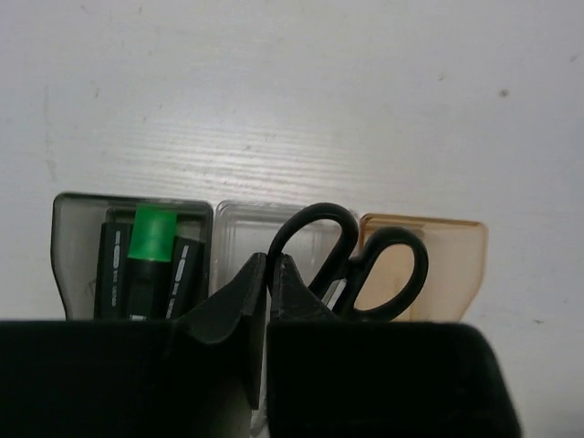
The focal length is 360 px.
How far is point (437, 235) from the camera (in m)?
0.278
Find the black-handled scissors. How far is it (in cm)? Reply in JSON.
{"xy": [315, 212], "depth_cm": 13.9}
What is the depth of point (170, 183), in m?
0.250
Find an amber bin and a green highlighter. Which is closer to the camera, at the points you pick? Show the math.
Amber bin: pixel (456, 256), depth ~ 28.1 cm
Green highlighter: pixel (152, 235), depth ~ 22.0 cm
Depths: 22.0 < 28.1
Answer: green highlighter
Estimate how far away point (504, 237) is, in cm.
28.7
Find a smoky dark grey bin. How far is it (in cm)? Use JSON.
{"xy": [63, 246], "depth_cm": 18.6}
